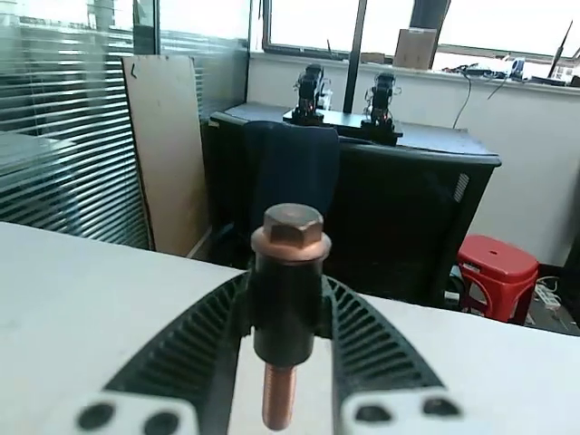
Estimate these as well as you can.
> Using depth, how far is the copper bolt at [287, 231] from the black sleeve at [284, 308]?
2.3 centimeters
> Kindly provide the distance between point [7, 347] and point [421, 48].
226.9 centimeters
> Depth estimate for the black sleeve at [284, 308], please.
11.9 centimeters
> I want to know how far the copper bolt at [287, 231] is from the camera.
11.4 centimeters
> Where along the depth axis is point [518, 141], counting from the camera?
220.7 centimeters
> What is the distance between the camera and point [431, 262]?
83.0 centimeters
